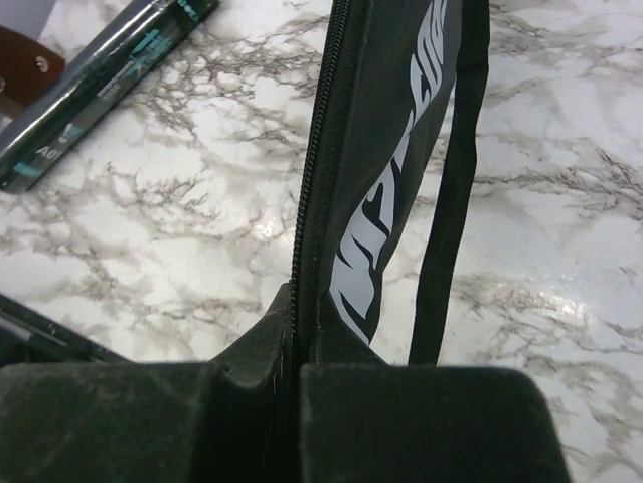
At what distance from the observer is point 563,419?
0.329 metres

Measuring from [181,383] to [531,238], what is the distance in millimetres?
392

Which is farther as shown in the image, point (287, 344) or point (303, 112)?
point (303, 112)

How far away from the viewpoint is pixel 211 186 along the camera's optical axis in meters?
0.480

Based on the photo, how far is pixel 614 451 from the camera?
315 millimetres

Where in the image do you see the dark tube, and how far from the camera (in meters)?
(101,96), 0.518 meters

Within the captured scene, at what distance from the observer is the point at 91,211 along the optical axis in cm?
53.0

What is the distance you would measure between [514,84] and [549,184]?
0.112m

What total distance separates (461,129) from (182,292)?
1.172ft

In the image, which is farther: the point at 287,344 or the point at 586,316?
the point at 586,316

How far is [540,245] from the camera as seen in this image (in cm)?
36.2

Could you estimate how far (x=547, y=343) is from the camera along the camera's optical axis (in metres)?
0.344

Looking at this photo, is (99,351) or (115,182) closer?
(99,351)

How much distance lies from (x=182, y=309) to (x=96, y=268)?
146 mm

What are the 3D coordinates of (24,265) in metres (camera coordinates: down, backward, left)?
(0.033, -0.546, 0.414)

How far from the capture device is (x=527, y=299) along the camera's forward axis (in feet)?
1.167

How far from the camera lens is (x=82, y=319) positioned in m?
0.498

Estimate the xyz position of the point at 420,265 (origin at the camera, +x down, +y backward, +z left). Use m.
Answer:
(0.023, -0.390, -0.097)
